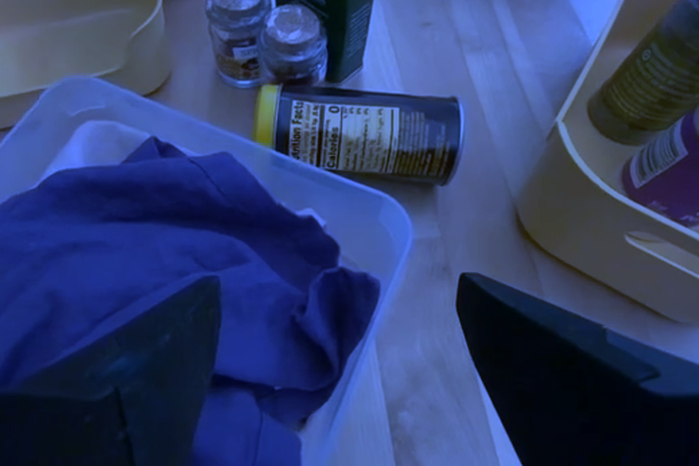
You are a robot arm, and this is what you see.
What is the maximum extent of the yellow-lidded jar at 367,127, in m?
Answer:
0.107 meters.
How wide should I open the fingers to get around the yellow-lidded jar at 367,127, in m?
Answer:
0.045 meters.
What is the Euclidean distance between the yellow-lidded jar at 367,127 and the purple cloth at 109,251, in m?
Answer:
0.137 meters.
